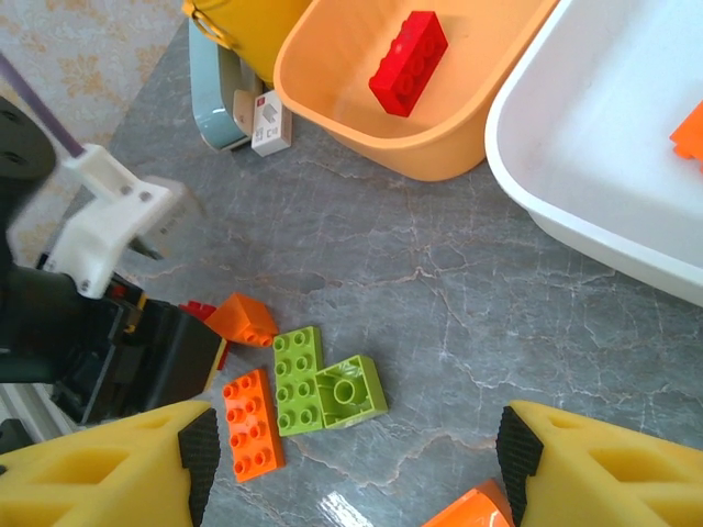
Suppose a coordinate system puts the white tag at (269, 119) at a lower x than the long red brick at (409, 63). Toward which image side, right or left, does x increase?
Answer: right
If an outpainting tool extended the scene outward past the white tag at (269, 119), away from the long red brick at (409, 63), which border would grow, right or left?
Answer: left
